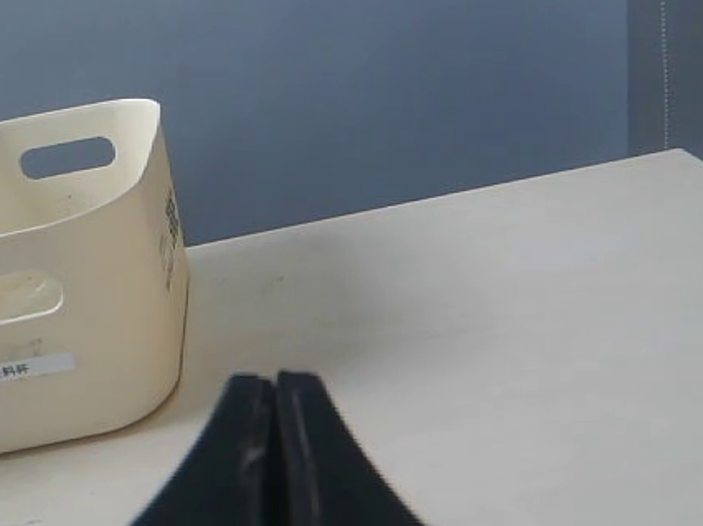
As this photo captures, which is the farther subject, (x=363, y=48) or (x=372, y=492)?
(x=363, y=48)

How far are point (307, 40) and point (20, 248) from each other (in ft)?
1.94

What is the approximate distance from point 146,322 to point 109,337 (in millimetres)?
25

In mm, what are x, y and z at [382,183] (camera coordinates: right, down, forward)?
(38, -99, 1016)

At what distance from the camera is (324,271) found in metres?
0.62

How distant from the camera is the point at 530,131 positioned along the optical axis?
101.3 centimetres

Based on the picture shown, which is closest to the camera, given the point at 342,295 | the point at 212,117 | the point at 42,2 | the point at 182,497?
the point at 182,497

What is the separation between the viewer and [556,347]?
0.49 metres

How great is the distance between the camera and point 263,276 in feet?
2.05

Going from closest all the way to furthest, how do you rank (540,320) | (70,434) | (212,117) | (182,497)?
1. (182,497)
2. (70,434)
3. (540,320)
4. (212,117)

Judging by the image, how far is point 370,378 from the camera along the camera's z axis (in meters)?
0.49

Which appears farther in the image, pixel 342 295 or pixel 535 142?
pixel 535 142

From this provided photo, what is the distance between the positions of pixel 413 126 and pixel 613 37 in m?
0.25

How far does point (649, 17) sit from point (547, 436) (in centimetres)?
66.7

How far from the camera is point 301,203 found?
1015mm

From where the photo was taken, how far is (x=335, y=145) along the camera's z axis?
98.6 cm

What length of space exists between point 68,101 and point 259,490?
36.03 inches

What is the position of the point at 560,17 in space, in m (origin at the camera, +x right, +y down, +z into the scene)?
(0.240, -0.284, 0.953)

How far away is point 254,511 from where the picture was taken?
0.270 ft

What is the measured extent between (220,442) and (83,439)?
41.6 centimetres

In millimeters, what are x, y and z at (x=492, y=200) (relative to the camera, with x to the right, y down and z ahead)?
(116, -52, 682)

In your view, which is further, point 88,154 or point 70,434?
point 88,154

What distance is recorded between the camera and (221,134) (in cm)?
96.0
